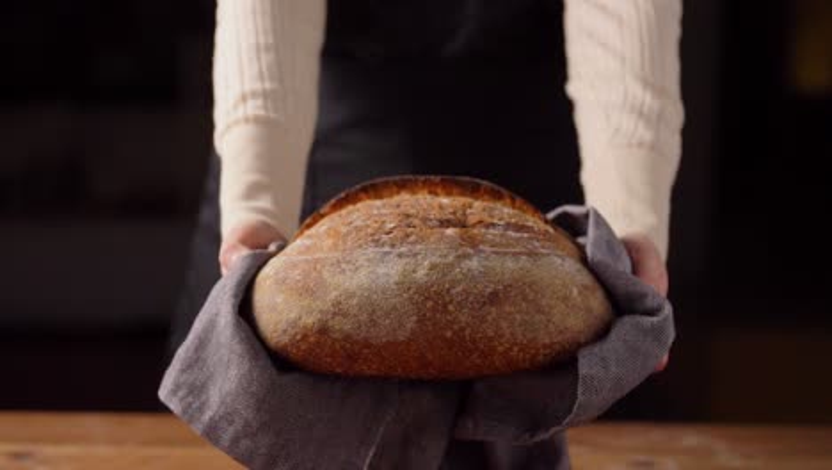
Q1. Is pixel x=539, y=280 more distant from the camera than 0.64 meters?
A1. yes

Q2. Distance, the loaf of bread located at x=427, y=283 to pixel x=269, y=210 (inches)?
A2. 13.5

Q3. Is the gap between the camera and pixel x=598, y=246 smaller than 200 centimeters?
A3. yes

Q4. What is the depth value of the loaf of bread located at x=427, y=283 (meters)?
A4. 1.324

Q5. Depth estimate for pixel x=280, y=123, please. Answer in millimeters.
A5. 1701

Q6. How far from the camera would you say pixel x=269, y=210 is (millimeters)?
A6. 1636

